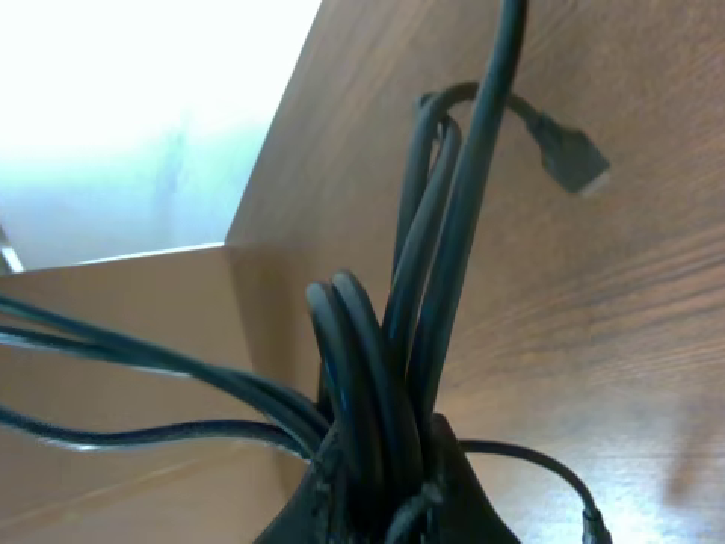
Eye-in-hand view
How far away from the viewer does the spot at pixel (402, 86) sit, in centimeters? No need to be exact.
about 42 centimeters
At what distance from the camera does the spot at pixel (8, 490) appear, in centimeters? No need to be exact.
about 81 centimeters
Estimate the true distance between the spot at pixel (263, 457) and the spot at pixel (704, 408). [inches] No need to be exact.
about 34 inches
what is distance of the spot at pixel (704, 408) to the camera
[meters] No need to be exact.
about 0.23 meters
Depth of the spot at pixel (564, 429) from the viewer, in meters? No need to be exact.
about 0.32 meters
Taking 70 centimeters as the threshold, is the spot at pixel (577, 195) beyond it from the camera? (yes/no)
no
